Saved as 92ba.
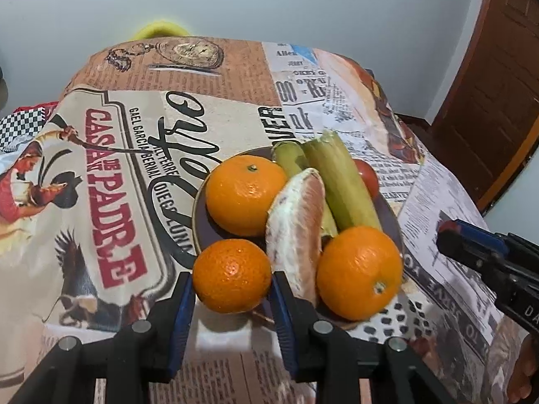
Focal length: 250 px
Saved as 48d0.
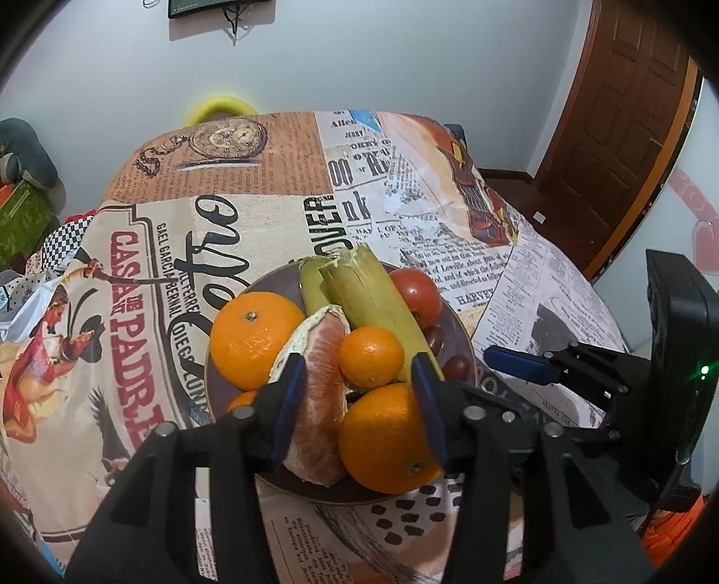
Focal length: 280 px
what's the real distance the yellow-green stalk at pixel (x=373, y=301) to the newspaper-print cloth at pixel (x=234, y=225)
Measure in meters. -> roughly 0.226 metres
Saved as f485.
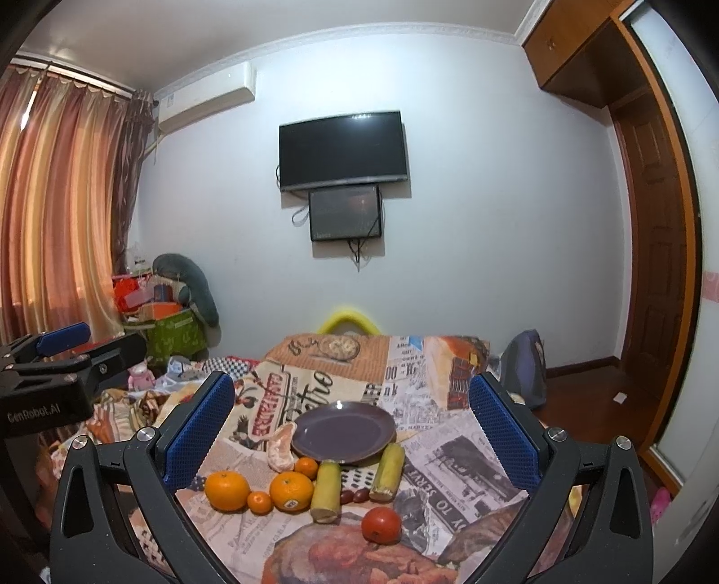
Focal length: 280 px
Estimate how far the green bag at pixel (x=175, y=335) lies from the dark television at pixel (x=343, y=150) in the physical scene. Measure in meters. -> About 1.471 metres.
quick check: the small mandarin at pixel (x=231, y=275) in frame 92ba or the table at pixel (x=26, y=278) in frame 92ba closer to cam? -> I'd say the small mandarin.
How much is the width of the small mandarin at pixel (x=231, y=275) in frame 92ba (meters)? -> roughly 0.036 metres
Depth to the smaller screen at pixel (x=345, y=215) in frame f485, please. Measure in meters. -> 1.467 metres from the camera.
